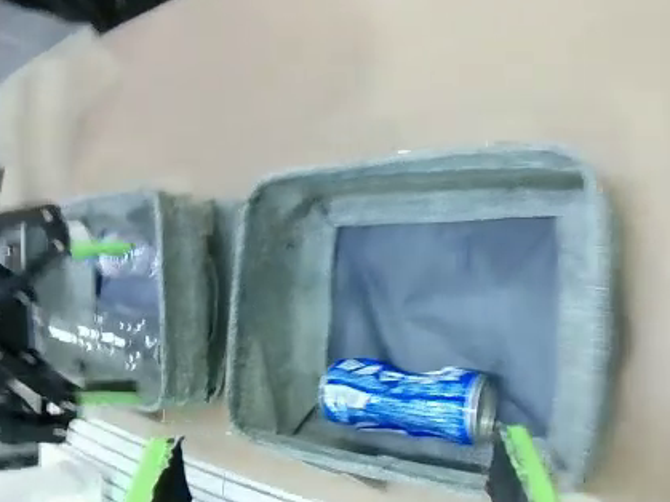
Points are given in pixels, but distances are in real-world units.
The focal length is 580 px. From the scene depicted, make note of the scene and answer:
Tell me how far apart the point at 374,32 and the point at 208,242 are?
265 mm

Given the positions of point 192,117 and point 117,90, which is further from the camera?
point 117,90

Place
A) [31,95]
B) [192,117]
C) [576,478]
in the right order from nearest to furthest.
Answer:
[576,478], [192,117], [31,95]

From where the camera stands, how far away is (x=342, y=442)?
0.47 m

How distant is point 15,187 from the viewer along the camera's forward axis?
0.97 metres

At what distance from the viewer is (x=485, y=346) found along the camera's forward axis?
42.0cm

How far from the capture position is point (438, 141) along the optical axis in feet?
1.56

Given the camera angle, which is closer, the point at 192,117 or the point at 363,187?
the point at 363,187

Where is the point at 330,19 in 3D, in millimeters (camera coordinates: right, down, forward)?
(-5, -243, 571)

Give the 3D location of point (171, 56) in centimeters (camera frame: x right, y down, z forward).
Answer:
(-21.9, -26.4, 72.8)

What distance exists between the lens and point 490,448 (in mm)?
395

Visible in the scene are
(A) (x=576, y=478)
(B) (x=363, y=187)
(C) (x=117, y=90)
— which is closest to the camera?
(A) (x=576, y=478)

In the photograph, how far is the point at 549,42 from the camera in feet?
1.41

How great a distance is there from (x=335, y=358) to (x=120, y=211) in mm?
278

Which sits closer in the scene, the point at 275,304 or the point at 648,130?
the point at 648,130

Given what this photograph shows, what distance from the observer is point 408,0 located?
517mm

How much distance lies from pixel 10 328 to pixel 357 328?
0.932 feet

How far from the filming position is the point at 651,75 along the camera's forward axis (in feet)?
1.24

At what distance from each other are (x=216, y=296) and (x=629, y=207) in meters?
0.38

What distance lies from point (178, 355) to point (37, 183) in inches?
23.16

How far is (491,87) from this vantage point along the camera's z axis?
0.46m

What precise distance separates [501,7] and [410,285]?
256 mm

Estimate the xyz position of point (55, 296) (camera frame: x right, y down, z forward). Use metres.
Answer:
(-0.373, 0.058, 0.703)
